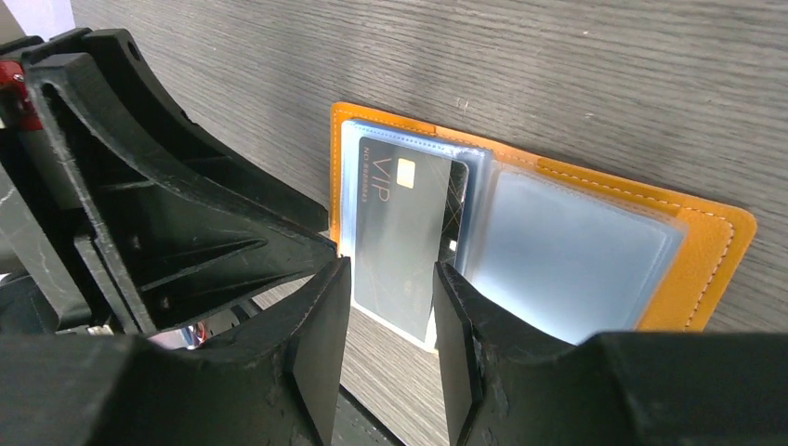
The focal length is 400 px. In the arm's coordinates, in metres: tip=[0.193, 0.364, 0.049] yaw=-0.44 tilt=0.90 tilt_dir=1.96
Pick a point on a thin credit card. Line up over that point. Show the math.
Thin credit card: at (412, 181)
Going straight down, the gripper lands at: (428, 252)
Gap right in the picture ~ -0.009 m
Gap up in the picture ~ 0.029 m
Picture right, in the arm's axes = (cos(yaw), sin(yaw)) = (cos(-0.44), sin(-0.44)) = (0.905, -0.426)
Picture up, in the arm's axes = (-sin(yaw), cos(yaw)) = (0.426, 0.905)
Move = gap right * picture right + gap up * picture up = -0.009 * (0.905, -0.426) + 0.029 * (0.426, 0.905) = (0.004, 0.030) m
Target = tip + move = (0.193, 0.364) + (0.004, 0.030) = (0.197, 0.394) m
Length of the move = sqrt(0.004**2 + 0.030**2) = 0.030 m
Lined up to begin with (within 0.02 m)? 0.030 >= 0.02, so no
